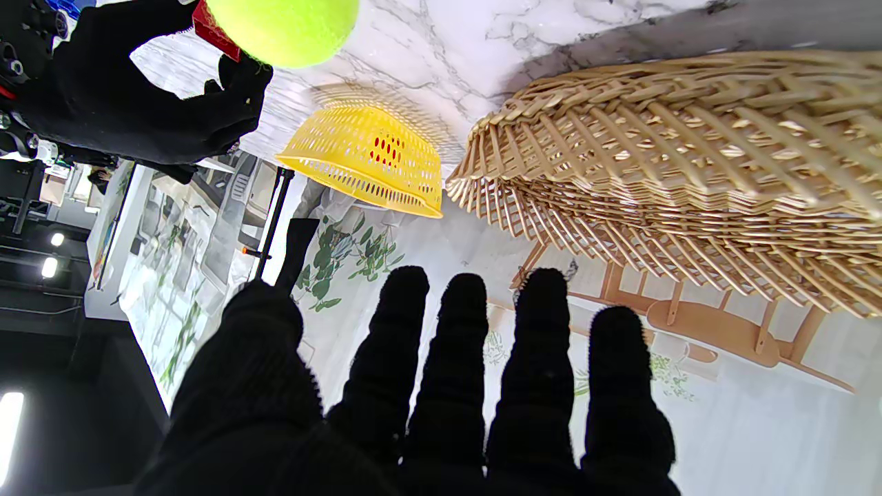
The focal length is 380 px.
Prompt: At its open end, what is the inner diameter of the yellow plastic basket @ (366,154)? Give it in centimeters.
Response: 16.3 centimeters

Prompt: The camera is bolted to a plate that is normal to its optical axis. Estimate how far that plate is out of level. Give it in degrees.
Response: 84°

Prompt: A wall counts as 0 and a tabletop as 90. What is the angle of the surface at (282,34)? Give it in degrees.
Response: 64°

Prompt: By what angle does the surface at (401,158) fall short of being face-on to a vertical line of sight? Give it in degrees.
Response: 72°

